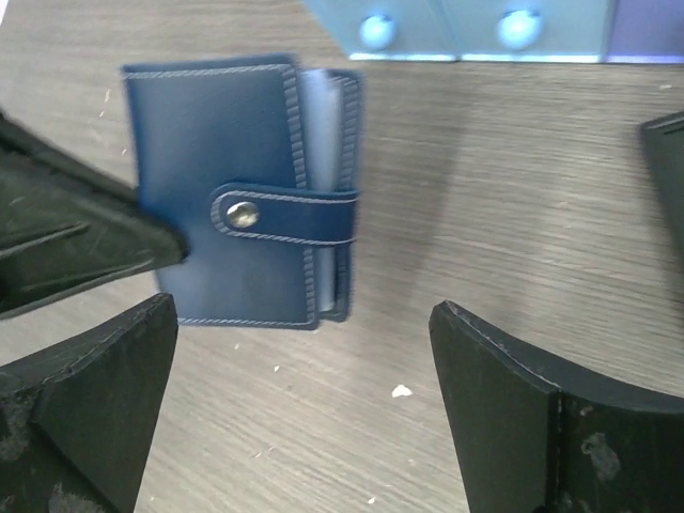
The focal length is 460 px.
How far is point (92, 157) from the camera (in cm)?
42.2
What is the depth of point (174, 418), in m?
0.330
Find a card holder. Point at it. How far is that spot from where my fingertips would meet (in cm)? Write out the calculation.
Where the fingertips would meet: pixel (301, 310), depth ≈ 14.9 cm
Card holder: pixel (247, 157), depth ≈ 15.8 cm
Forward = object depth − fingertip depth = 15.8 − 14.9 = 0.9 cm
Right of the fingertips ≈ -1.9 cm
Down from the fingertips ≈ -5.1 cm
Straight-line distance = √(forward² + right² + down²) = √(0.9² + (-1.9)² + (-5.1)²) = 5.5 cm
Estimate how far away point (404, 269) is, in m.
0.269
